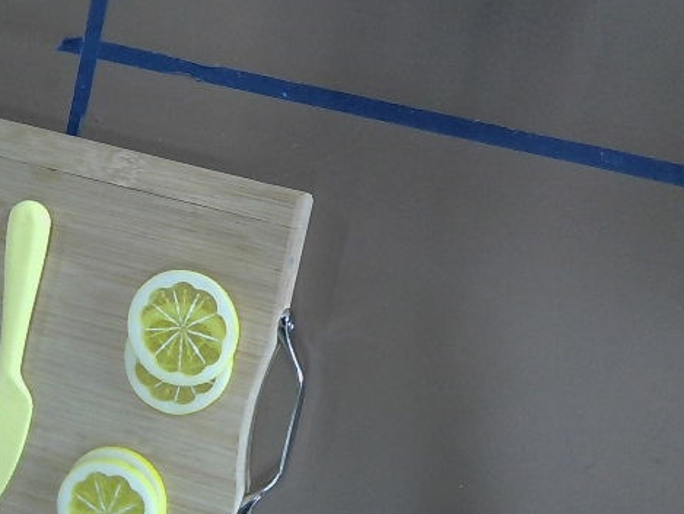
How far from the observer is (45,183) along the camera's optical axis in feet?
1.19

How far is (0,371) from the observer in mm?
372

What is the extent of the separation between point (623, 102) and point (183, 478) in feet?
0.96

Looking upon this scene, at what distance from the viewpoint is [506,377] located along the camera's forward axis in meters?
0.34

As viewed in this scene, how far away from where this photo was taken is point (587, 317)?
330 millimetres

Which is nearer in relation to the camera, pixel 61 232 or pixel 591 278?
pixel 591 278

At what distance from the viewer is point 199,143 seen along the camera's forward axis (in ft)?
1.19

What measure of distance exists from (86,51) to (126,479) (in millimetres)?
229

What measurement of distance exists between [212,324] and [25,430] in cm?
12.5

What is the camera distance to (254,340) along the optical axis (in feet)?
1.14

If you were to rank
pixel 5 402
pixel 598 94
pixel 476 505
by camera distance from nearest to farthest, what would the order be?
pixel 598 94, pixel 476 505, pixel 5 402

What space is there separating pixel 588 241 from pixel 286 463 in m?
0.20

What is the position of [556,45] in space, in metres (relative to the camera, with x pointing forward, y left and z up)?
(0.322, -0.104, 0.103)

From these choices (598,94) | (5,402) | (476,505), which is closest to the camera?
(598,94)

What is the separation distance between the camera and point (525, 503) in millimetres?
344

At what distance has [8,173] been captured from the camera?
36.7cm

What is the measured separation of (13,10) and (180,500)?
282 mm

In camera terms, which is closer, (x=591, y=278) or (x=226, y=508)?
(x=591, y=278)

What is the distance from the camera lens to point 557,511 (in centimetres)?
34.1

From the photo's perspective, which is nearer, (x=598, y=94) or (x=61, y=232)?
(x=598, y=94)

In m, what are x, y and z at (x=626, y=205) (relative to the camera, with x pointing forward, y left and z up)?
(0.322, -0.138, 0.025)

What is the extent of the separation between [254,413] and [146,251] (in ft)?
0.34

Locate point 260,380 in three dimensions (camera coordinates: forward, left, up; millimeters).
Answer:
(352, 42, -64)
